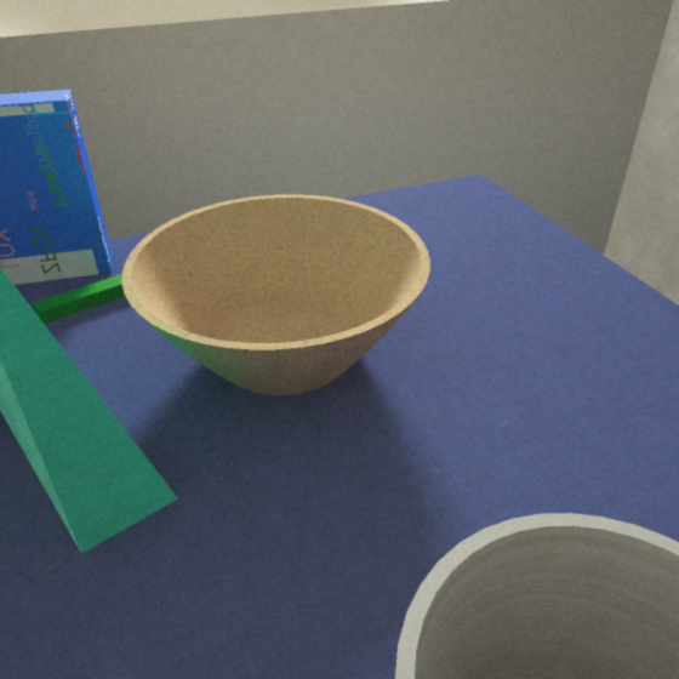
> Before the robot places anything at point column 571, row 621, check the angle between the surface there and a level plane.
84°
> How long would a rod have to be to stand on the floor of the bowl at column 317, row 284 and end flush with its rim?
4.9 cm
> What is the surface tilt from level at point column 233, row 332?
0°
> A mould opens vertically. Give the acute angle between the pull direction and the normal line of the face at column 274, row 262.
55°
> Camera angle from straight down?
53°
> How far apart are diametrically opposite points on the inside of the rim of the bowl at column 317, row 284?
13.8 cm
